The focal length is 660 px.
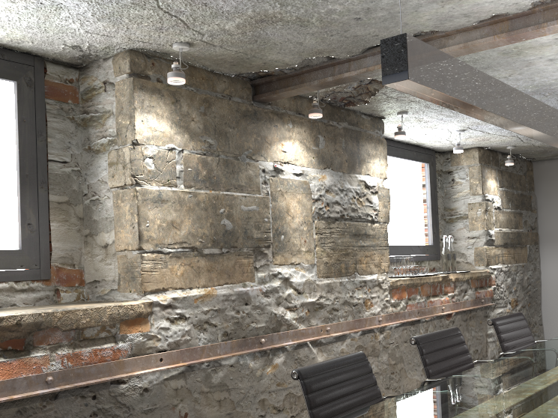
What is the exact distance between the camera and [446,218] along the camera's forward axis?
5884 mm

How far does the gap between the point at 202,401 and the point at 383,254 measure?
1765 millimetres

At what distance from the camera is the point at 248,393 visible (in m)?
3.22

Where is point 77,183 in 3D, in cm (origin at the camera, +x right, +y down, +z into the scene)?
(-91, -11, 307)

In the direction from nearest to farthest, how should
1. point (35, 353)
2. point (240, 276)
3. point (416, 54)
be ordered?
1. point (416, 54)
2. point (35, 353)
3. point (240, 276)

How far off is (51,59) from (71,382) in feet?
4.68

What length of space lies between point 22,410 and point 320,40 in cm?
186

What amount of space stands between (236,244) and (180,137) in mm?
590

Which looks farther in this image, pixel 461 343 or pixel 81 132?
pixel 461 343

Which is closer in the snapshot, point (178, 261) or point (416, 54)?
point (416, 54)

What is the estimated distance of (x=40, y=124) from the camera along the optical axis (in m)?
2.95

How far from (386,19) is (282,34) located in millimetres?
429

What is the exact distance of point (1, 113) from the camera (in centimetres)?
285

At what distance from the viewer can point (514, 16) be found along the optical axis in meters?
2.63

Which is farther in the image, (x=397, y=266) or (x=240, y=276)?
(x=397, y=266)

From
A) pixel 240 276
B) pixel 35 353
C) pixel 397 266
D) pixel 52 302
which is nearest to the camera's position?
pixel 35 353

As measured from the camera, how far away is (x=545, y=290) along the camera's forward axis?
661 cm

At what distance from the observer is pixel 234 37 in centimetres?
280

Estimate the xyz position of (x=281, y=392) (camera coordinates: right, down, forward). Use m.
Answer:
(0.01, 0.96, 3.43)

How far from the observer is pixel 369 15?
259cm

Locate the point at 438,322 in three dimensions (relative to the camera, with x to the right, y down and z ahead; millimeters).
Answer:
(1179, 838, 4819)

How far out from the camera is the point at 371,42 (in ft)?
9.54

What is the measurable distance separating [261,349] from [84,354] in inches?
37.9
